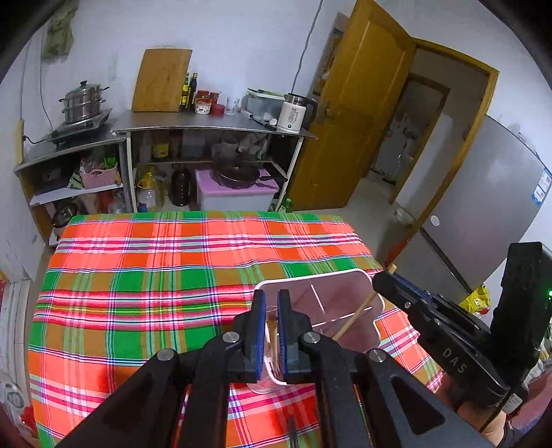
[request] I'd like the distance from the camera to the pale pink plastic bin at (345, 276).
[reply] 24.4 centimetres.
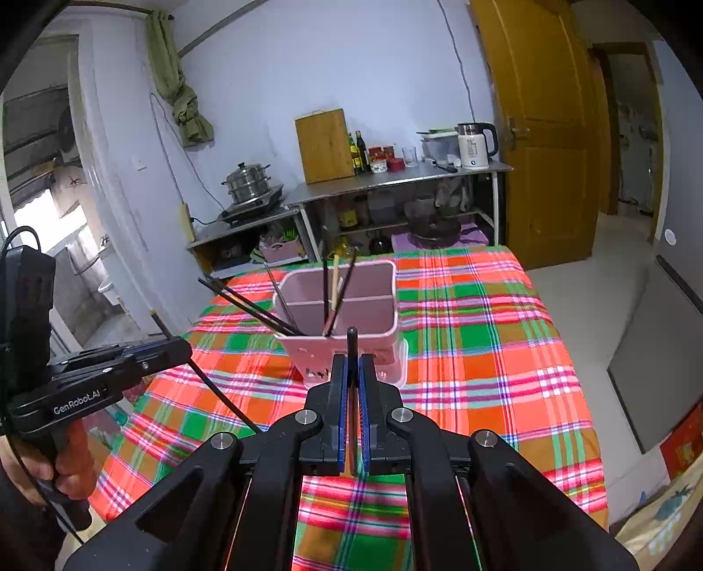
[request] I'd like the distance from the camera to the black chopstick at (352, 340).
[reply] 11.7 centimetres.
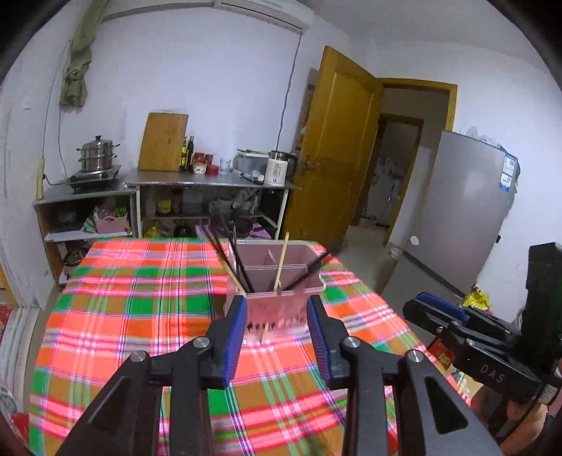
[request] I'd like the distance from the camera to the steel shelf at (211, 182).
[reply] 123.1 centimetres.
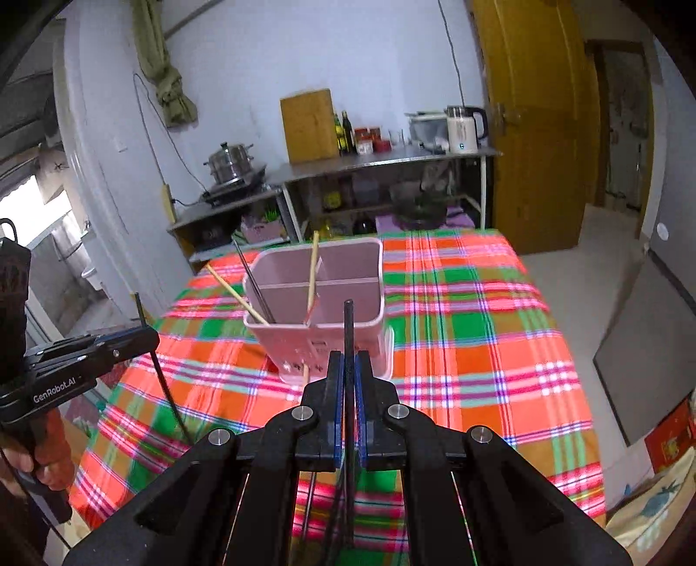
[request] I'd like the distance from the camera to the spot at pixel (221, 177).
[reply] 127.7 centimetres.
